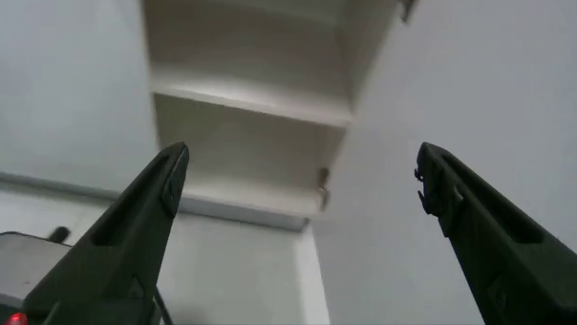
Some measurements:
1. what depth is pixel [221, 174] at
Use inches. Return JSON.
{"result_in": 30.4}
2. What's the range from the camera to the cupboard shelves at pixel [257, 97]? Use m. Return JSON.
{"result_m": 0.567}
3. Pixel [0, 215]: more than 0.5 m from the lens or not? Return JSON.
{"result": true}
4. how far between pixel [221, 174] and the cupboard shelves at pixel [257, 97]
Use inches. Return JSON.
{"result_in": 10.9}
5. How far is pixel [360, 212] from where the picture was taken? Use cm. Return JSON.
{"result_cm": 50.2}
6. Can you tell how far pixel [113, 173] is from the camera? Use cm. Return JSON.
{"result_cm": 68.3}
